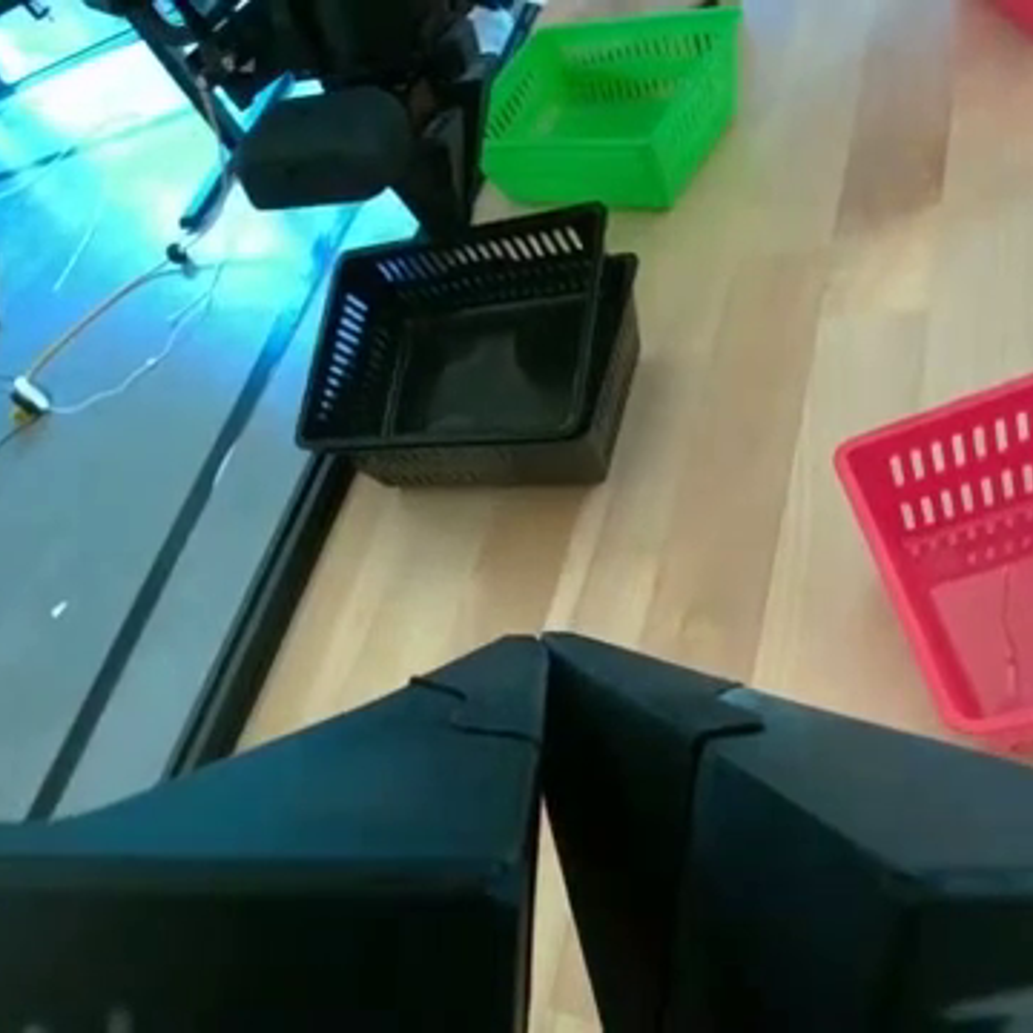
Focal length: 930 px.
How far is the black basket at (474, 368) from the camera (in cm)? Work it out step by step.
Physical span ≈ 12.6 cm
Edge pixels: (469, 236), (469, 483)
Span in the image = 483 − 236 = 247 px
Distance from the camera = focal length × physical span ÷ span in the image = 930 × 12.6 ÷ 247 = 47.4 cm
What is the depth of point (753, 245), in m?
0.492
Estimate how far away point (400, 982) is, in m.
0.036
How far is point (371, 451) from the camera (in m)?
0.448
